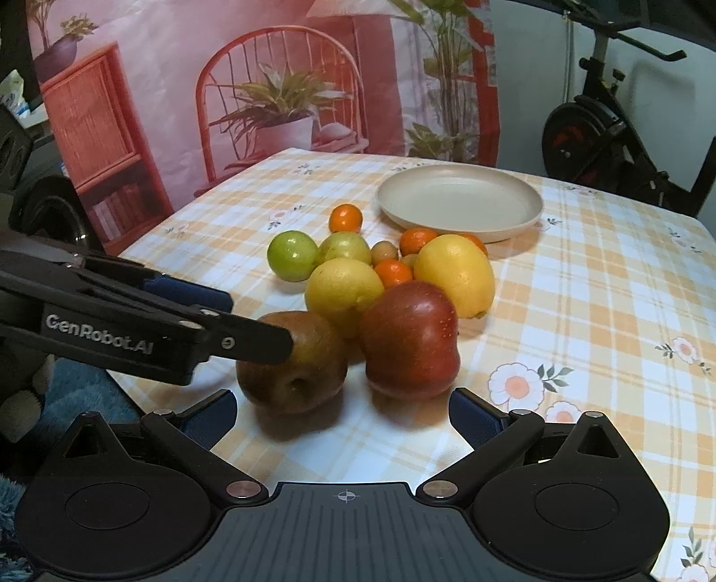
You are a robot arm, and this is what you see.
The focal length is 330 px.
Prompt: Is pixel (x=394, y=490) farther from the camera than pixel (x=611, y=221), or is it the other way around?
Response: Pixel (x=611, y=221).

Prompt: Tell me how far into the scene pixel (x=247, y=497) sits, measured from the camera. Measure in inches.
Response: ~2.1 inches.

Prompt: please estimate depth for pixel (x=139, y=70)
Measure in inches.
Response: ~18.3 inches.

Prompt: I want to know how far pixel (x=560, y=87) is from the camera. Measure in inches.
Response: ~41.5 inches.

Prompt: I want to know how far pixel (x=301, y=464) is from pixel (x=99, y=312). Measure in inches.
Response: ~5.7 inches.

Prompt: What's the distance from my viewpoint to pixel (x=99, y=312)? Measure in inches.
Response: ~2.7 inches.

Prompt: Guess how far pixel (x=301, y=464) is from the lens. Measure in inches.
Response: ~7.0 inches.

